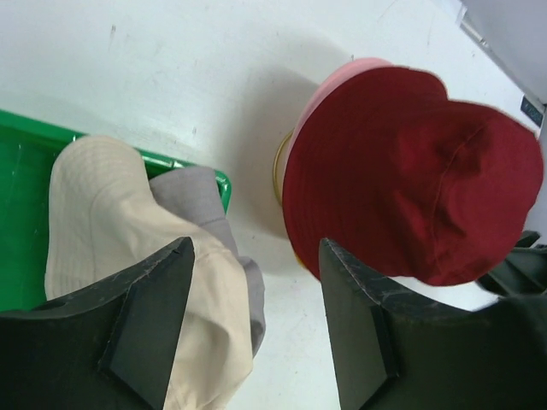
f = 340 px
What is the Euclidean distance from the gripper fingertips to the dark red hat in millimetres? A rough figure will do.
151 millimeters.
